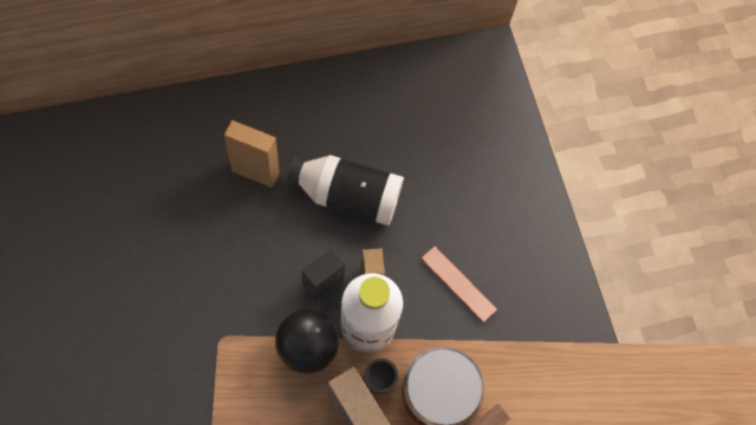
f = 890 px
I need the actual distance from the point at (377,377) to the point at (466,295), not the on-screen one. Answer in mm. 136 millimetres
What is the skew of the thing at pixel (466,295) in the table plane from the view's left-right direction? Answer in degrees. 47°
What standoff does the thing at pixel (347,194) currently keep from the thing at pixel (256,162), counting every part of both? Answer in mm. 16 millimetres
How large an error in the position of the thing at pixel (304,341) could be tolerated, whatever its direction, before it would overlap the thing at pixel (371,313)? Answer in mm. 7 millimetres
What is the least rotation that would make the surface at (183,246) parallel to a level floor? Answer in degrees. 0°
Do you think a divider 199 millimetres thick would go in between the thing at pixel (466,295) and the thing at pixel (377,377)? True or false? false
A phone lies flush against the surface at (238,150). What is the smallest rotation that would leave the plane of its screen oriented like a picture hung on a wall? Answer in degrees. 0°
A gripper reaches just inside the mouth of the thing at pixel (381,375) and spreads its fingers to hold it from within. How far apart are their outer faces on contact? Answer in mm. 30 millimetres
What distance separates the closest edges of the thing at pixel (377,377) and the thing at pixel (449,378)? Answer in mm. 6 millimetres
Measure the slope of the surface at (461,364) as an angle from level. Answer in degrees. 1°
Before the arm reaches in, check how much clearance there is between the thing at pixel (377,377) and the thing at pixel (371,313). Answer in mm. 12 millimetres
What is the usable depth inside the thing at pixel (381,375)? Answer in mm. 16 millimetres
